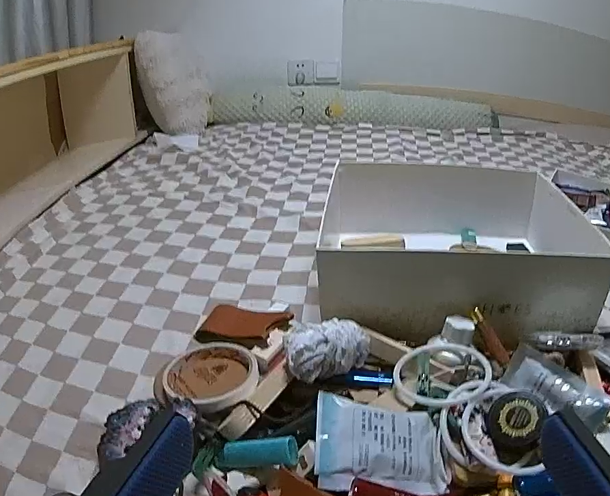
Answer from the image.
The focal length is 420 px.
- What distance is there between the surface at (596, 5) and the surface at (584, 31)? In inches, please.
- 4.2 in
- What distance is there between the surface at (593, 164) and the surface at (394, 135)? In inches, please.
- 19.1 in
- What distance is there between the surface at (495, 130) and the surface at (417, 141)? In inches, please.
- 10.4 in
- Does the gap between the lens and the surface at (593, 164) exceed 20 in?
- Yes
